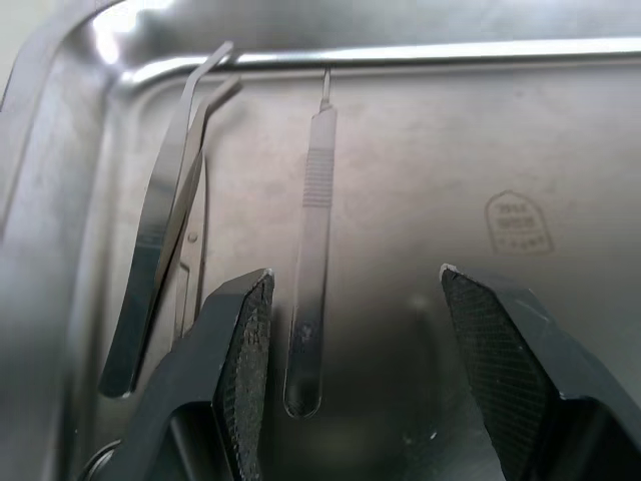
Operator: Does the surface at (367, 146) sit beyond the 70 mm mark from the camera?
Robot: Yes
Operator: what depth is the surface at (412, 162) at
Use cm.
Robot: The depth is 12.0 cm.
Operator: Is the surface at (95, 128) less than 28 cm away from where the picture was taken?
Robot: Yes
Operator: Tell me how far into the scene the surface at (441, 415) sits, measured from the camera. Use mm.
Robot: I'd estimate 89 mm.
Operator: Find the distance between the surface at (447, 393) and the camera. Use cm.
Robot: About 9.1 cm.
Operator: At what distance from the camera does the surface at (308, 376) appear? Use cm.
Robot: 9.4 cm or so.
